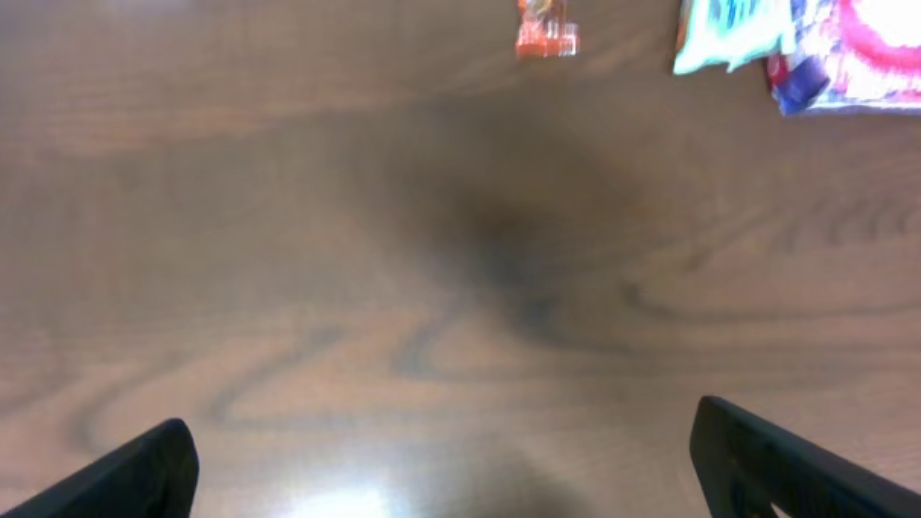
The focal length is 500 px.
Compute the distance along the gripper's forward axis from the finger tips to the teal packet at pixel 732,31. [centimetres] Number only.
34.0
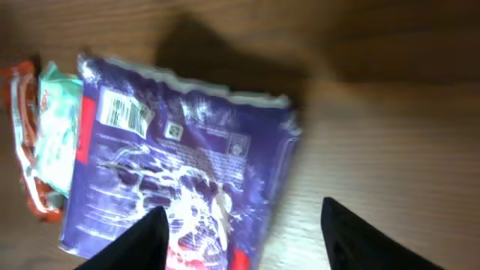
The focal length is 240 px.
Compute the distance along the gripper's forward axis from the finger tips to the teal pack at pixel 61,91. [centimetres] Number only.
11.8
